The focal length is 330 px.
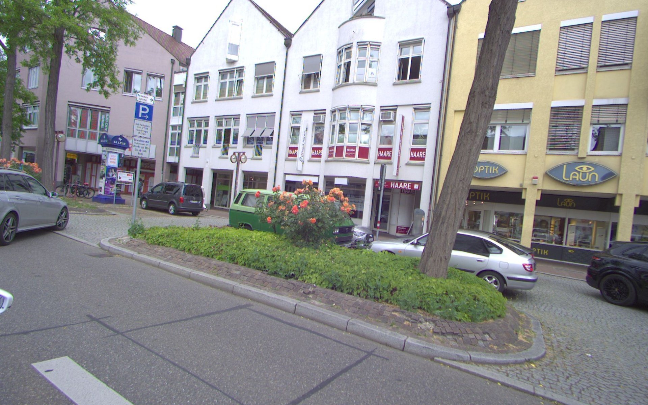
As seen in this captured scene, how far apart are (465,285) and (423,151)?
12549 millimetres

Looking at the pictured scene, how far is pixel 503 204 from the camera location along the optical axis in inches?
685

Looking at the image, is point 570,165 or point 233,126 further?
point 233,126

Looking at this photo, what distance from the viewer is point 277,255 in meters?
6.36

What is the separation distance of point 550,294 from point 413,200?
11946mm

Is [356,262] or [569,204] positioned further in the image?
[569,204]

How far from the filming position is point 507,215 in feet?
58.6

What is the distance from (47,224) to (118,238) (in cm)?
174

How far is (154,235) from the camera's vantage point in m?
7.93

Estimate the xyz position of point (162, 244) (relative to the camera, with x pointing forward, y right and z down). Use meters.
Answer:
(7.56, -3.70, 0.73)

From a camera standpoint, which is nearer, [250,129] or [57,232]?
[57,232]

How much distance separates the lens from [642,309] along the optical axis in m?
8.43

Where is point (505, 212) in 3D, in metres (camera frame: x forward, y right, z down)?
(17.96, 9.69, 0.06)

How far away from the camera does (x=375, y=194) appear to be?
22.0 metres

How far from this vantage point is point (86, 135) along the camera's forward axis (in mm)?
28864

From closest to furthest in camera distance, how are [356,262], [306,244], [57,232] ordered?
[356,262] < [306,244] < [57,232]

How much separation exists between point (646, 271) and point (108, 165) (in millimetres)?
24914

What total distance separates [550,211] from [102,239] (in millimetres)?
18619

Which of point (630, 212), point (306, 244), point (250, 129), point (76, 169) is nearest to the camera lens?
point (306, 244)

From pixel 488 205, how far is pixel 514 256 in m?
10.9

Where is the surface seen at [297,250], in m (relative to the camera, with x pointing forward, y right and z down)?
(6.60, -0.56, 0.74)

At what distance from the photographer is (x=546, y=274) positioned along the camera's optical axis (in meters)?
12.3

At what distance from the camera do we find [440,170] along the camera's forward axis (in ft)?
54.5
